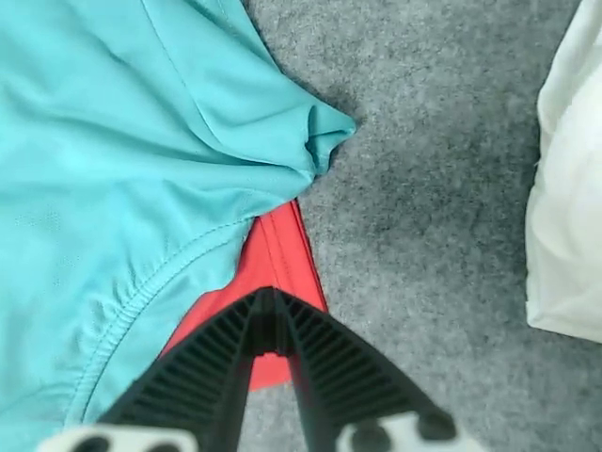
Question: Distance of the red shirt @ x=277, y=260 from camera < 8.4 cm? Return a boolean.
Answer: False

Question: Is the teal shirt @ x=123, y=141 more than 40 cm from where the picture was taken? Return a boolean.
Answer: False

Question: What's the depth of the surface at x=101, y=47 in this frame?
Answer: 18.7 cm

